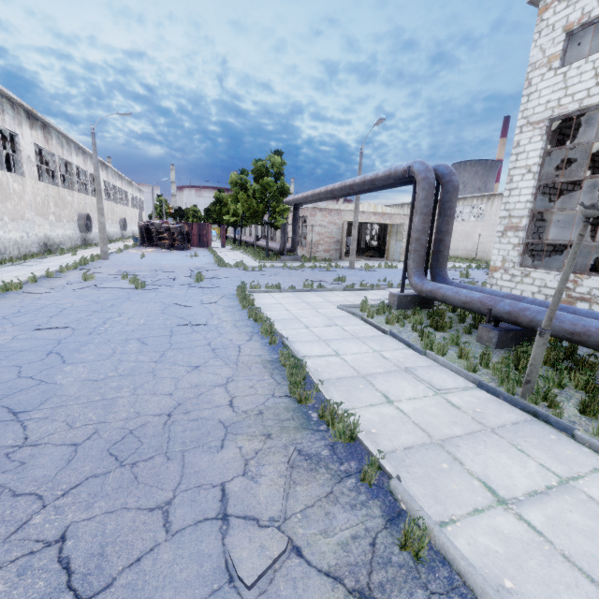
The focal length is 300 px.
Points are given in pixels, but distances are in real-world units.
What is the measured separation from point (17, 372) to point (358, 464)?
243 inches

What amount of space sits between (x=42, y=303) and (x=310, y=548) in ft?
37.5

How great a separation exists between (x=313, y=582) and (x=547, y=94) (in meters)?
14.9

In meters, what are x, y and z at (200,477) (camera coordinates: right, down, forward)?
(-1.11, 2.00, 3.35)

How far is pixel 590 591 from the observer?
2.44 m

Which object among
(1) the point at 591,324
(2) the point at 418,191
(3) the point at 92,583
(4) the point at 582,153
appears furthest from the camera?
(4) the point at 582,153

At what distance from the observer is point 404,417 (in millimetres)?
4641

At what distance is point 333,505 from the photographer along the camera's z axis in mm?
3088

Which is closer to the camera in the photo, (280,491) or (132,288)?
(280,491)

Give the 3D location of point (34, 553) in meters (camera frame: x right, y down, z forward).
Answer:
(-2.23, 2.13, 2.51)

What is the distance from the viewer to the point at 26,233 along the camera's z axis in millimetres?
20219

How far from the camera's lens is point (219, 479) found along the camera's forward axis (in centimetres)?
334

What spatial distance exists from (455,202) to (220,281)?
36.5ft

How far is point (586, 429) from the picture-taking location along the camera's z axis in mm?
4582

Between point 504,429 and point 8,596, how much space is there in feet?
18.7

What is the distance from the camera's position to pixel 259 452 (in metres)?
3.70

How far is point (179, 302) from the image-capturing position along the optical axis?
1058 centimetres

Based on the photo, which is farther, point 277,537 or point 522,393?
point 522,393

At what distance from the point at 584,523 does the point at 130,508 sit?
453cm

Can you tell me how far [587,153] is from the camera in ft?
41.0

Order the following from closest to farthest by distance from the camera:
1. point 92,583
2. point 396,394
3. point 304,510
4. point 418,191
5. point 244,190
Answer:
point 92,583
point 304,510
point 396,394
point 418,191
point 244,190

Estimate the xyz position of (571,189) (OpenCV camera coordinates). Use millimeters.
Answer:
(11504, -4653, 12672)

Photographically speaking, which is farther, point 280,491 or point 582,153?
point 582,153
